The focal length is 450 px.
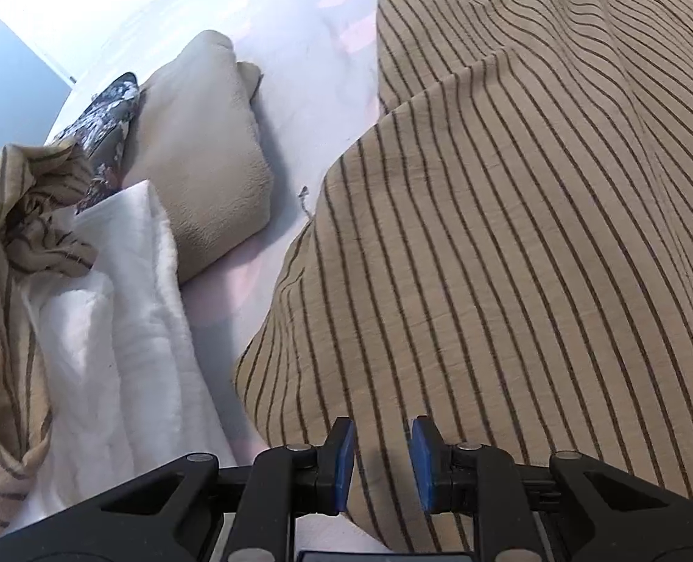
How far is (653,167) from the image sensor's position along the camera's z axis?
0.207 m

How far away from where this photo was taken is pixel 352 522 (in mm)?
189

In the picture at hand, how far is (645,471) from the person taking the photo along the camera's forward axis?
0.491ft

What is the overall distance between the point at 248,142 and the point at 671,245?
27.3 centimetres

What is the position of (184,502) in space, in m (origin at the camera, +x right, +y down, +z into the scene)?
(-0.031, 0.040, 0.074)

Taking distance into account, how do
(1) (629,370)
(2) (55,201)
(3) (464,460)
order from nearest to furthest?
(3) (464,460), (1) (629,370), (2) (55,201)

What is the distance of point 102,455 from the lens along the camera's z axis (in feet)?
0.521

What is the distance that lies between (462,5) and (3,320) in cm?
42.3

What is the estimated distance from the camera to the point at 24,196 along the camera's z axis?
0.605 ft

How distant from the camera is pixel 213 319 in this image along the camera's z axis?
291mm

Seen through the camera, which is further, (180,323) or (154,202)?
(154,202)

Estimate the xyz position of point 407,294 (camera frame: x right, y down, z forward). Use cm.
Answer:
(3.1, 0.7, 23.3)

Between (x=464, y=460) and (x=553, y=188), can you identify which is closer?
(x=464, y=460)

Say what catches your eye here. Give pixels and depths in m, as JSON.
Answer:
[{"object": "striped shirt", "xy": [567, 218], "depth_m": 0.215}]

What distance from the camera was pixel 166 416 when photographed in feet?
0.656

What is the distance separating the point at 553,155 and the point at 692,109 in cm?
10.8

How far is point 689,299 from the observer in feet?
0.553

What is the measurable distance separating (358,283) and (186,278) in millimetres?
136
